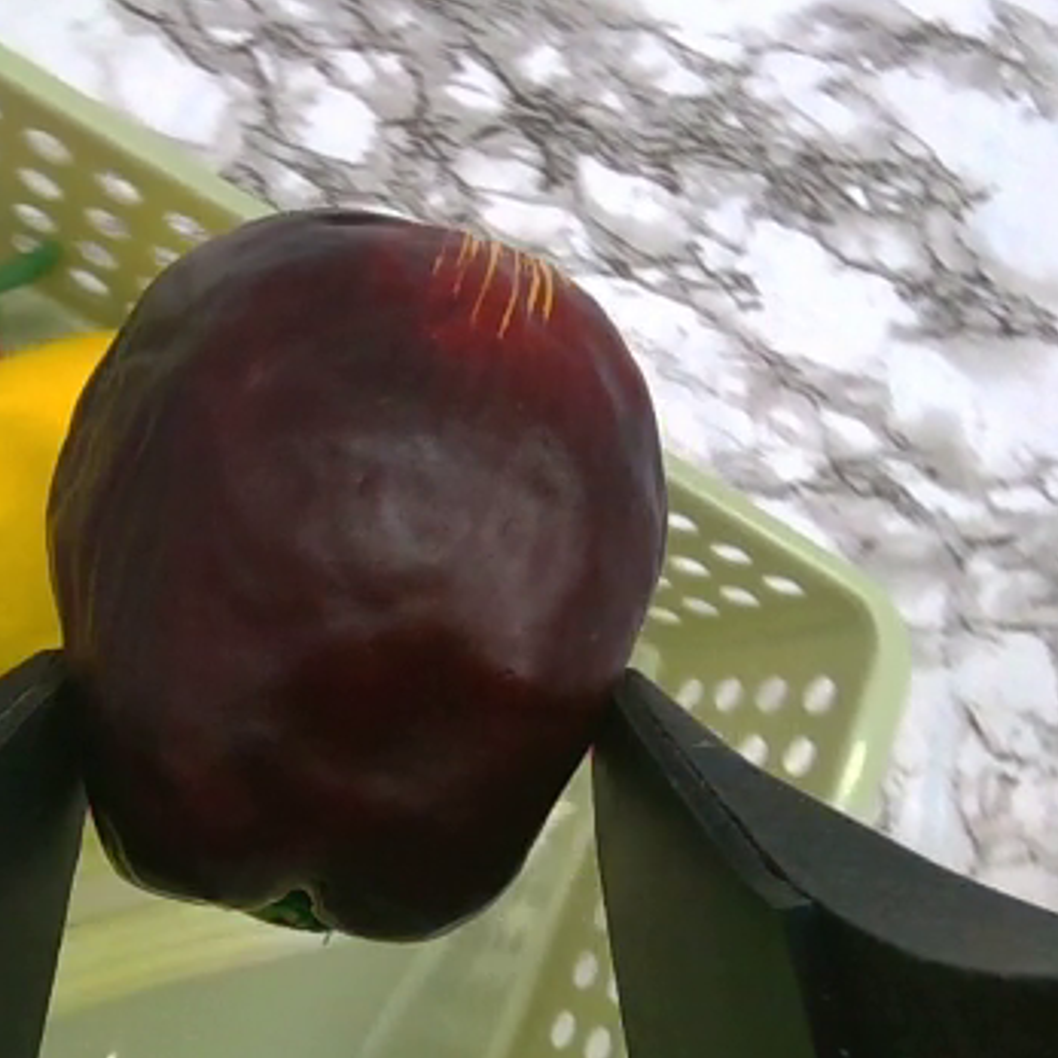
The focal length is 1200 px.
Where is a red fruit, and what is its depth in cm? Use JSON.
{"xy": [358, 501], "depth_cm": 11.0}
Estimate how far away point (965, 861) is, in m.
0.35
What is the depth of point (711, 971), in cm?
9.2
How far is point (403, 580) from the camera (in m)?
0.11
